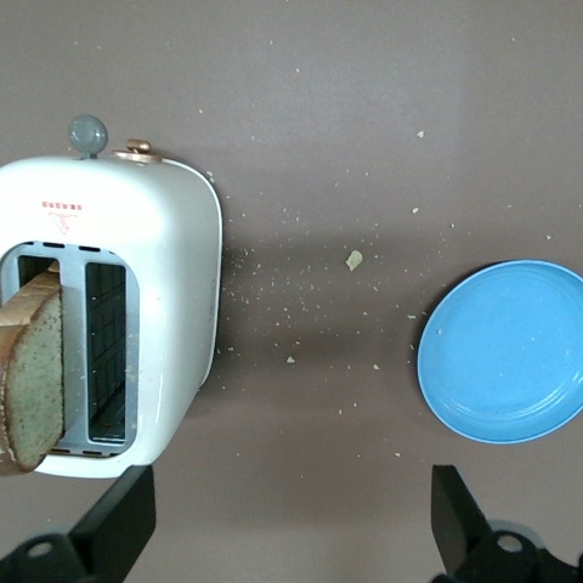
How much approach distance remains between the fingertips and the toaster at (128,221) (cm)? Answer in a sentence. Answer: The forward offset of the toaster at (128,221) from the gripper's fingertips along the gripper's axis is 13.0 cm.
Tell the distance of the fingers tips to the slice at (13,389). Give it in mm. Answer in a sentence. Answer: The separation between the fingertips and the slice at (13,389) measures 183 mm.
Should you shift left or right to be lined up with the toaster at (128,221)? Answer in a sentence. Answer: Aligning the TCP with the toaster at (128,221) requires a shift to the left.
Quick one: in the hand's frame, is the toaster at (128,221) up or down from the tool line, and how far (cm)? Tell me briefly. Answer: Go 9.7 cm up.
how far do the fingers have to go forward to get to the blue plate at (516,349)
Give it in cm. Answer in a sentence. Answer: The remaining forward travel before the fingers are even with the blue plate at (516,349) is 32.5 cm.
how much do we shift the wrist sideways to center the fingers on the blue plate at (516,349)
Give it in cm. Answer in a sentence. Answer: Lining my fingers up with the blue plate at (516,349) takes a sideways move of 21.0 cm right.
